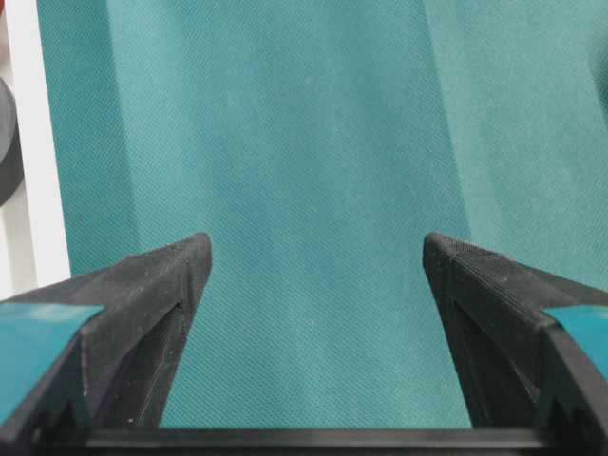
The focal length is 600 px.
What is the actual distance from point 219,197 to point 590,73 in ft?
0.507

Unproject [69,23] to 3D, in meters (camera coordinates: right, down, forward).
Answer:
(-0.095, -0.085, 0.255)

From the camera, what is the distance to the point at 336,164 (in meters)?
0.239

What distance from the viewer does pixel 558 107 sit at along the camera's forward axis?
0.777ft

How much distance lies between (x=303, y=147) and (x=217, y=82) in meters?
0.045

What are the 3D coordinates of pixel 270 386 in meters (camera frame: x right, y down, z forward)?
(-0.009, 0.061, 0.228)

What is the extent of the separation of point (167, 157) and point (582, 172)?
6.41 inches

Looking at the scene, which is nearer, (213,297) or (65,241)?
(65,241)

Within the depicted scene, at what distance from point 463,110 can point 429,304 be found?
78 mm

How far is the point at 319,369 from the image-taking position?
228mm

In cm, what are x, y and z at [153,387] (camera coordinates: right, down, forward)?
(-3.0, 3.5, 13.0)

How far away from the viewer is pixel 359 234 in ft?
0.769

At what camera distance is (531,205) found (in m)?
0.232

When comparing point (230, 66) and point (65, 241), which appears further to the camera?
point (230, 66)

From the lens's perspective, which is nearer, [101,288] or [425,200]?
[101,288]

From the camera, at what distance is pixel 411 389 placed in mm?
224

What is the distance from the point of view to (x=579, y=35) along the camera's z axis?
0.240 meters

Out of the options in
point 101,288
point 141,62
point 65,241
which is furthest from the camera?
point 141,62

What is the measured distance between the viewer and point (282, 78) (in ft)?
0.808

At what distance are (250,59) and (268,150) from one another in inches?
1.56

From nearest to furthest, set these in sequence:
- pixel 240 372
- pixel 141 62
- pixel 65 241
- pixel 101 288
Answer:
pixel 101 288 → pixel 65 241 → pixel 240 372 → pixel 141 62

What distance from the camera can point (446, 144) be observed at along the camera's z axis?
0.237 meters

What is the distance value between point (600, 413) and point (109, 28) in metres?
0.235
